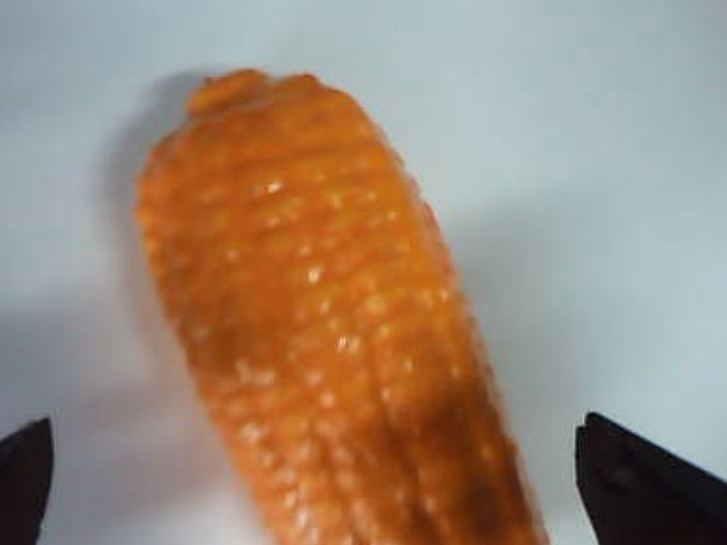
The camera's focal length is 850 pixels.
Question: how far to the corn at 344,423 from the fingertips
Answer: Around 0.007 meters

